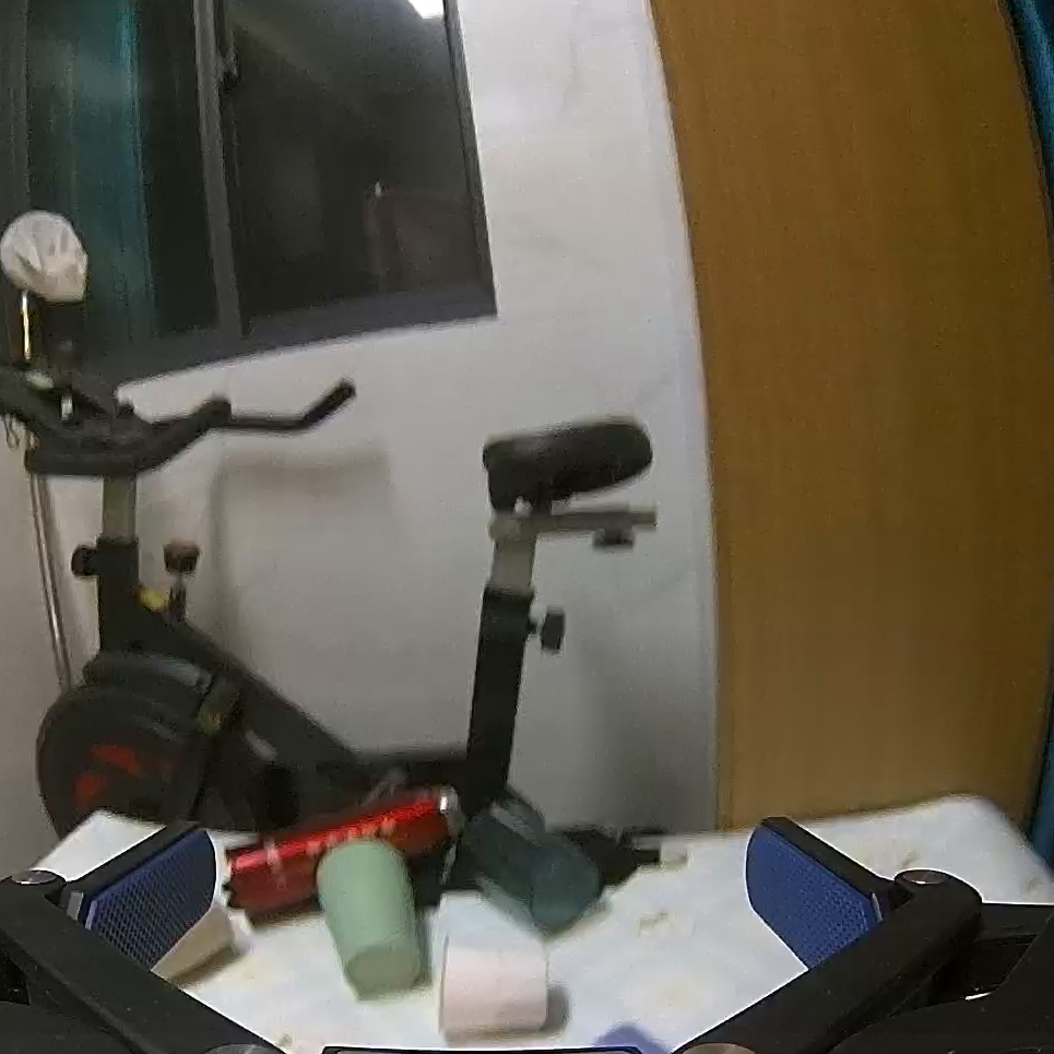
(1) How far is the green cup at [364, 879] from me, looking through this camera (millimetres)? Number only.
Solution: 534
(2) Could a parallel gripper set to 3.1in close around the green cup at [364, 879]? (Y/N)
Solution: Y
